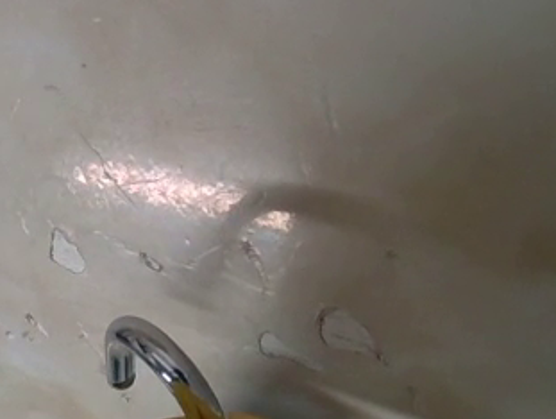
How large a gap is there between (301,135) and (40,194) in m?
0.046

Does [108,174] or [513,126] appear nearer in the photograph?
[513,126]

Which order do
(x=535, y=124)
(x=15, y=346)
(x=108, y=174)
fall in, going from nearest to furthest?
(x=535, y=124) → (x=108, y=174) → (x=15, y=346)

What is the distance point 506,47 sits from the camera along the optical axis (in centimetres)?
8.2

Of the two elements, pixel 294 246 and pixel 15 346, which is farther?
pixel 15 346

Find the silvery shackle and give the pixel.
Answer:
(161, 371)

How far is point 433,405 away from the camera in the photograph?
10.2cm

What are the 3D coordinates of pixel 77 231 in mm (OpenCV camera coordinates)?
(-33, 4, 112)

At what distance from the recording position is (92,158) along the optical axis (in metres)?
0.106

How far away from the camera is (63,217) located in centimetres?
11.2

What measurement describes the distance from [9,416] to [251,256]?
0.221ft

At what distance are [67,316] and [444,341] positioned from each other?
0.063m

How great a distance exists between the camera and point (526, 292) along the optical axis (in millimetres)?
91

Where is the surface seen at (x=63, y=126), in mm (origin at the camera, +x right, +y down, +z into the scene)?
(-33, -13, 106)

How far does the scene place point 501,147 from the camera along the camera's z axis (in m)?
0.086

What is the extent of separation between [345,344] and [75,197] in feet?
0.155

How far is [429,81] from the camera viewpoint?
0.086 metres

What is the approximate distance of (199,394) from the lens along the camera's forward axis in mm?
87
